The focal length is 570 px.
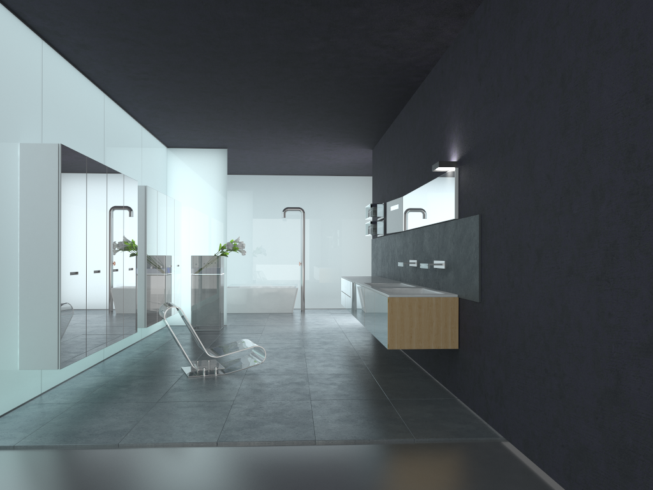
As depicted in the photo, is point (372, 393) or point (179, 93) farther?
point (179, 93)

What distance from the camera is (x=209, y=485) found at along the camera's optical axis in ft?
12.0

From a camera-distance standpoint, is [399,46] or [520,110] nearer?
[520,110]

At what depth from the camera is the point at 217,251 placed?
1204 centimetres

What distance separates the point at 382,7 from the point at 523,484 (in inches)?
165

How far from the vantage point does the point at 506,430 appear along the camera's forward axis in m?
4.53

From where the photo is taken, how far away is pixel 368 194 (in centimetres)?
1609

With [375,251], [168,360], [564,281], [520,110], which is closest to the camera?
[564,281]

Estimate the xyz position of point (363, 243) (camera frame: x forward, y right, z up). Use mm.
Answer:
(16085, 1061, 396)

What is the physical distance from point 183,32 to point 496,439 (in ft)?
16.2

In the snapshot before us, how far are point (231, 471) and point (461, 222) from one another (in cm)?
325

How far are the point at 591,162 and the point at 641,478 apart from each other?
1699 millimetres

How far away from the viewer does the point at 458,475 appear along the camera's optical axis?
386 centimetres

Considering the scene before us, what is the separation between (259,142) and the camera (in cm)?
1147

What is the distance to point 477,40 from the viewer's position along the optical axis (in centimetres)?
527

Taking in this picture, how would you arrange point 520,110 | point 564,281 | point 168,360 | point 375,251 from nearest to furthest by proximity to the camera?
point 564,281 < point 520,110 < point 168,360 < point 375,251

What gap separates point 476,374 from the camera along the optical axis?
5.29 m

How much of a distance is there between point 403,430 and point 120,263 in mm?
4521

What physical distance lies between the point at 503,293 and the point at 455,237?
139 cm

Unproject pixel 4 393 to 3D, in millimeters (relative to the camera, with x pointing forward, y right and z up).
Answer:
(5242, -2989, -1260)

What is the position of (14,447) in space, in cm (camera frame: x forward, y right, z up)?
(439, -242, -148)

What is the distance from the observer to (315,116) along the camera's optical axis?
9330 millimetres
